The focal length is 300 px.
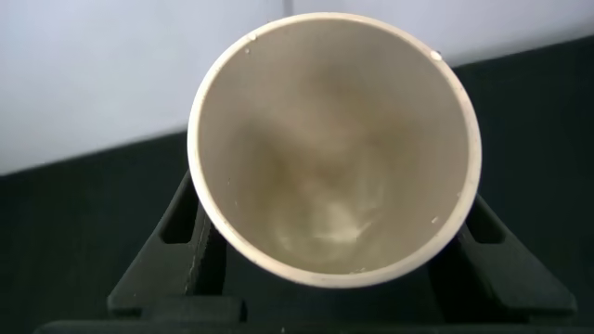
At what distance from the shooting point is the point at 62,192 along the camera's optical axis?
0.326 meters

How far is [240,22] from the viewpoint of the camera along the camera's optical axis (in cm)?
27.0

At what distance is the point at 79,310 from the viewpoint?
270mm

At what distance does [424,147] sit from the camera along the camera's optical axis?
3.86 inches

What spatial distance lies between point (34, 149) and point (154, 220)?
0.167m

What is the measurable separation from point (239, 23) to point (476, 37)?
25.5cm

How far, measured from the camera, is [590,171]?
0.264 metres

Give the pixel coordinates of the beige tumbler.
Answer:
[334,149]

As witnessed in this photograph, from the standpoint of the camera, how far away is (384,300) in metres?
0.242

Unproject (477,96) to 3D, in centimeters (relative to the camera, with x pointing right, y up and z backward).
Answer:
(19.3, 7.2, -30.7)

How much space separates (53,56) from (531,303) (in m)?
0.342

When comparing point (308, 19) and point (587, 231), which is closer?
point (308, 19)

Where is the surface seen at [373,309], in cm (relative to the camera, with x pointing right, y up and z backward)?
(6.6, -11.5, -24.0)

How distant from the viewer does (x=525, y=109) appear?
0.295m

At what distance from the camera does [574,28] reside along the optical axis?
1.077 ft

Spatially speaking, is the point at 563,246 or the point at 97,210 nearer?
the point at 563,246

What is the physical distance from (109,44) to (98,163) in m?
0.142

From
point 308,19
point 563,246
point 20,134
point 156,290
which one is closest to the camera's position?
point 156,290
